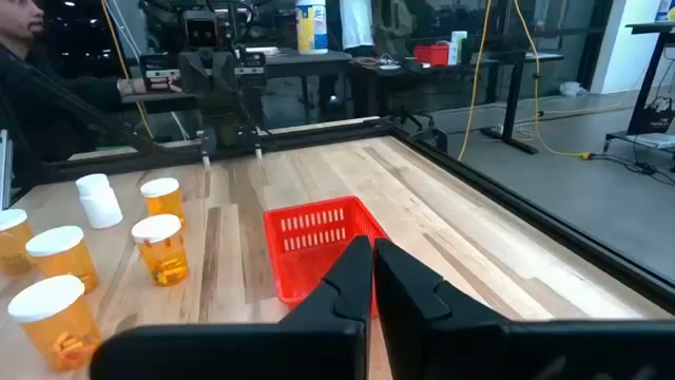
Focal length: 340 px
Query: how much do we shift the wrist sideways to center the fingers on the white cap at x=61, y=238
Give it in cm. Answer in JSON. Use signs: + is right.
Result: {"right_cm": -29.6}
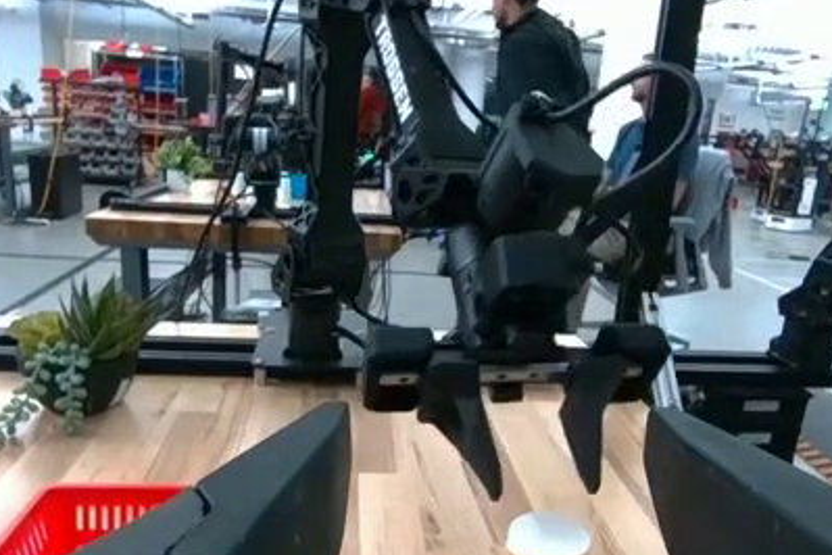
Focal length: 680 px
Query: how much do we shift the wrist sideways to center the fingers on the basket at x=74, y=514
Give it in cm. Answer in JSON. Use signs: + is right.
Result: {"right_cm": -22.9}
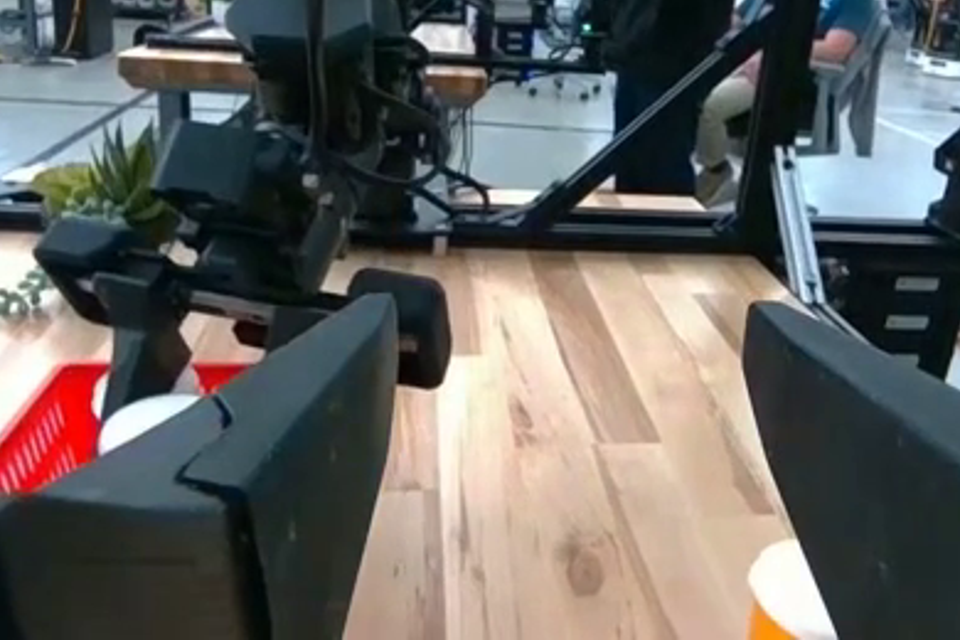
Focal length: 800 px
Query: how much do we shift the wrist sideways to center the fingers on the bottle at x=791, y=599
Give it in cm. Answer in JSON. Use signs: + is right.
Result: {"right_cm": 8.7}
